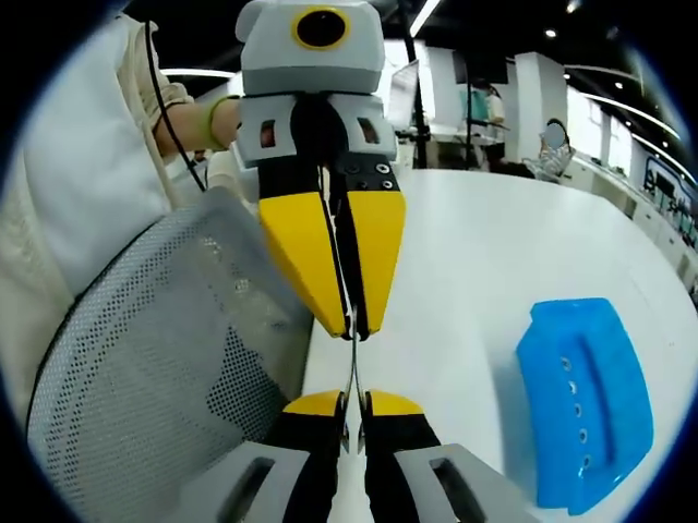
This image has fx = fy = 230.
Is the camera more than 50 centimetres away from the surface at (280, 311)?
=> Nope
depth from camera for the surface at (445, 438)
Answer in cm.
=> 12.4 centimetres or so.
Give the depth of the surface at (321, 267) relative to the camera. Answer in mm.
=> Close to 65 millimetres.
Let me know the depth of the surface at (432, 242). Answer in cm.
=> Roughly 30.2 centimetres.
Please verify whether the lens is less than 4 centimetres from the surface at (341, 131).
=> Nope
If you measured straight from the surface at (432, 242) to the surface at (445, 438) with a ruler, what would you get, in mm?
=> It comes to 246 millimetres.
